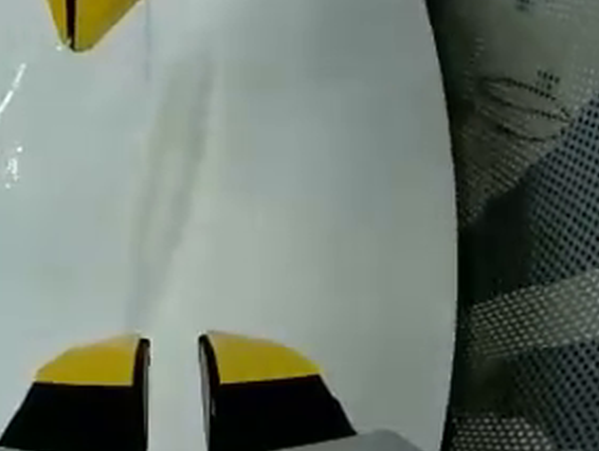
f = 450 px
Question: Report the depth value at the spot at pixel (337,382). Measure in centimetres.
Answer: I'd say 17.3 cm.

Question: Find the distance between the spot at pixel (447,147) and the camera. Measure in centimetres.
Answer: Maybe 20.9 cm.

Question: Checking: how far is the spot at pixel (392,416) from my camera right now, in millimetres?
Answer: Close to 167 mm.

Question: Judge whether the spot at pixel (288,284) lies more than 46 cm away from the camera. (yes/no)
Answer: no

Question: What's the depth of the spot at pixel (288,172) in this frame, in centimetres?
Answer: 20.8 cm, roughly.

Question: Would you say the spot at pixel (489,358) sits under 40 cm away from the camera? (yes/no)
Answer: yes

